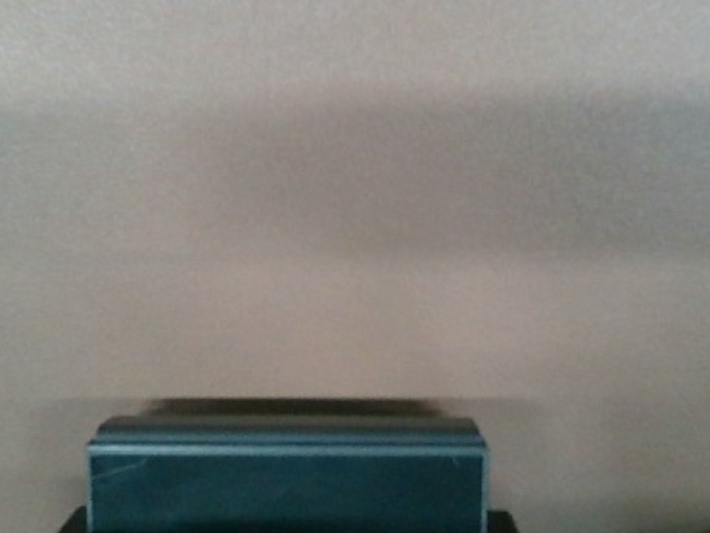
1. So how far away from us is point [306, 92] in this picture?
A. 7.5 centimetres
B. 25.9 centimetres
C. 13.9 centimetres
C
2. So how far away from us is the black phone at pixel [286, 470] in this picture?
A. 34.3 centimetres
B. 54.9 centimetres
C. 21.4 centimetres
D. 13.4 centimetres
D
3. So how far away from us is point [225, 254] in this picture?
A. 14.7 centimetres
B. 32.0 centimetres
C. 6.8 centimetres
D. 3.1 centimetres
A
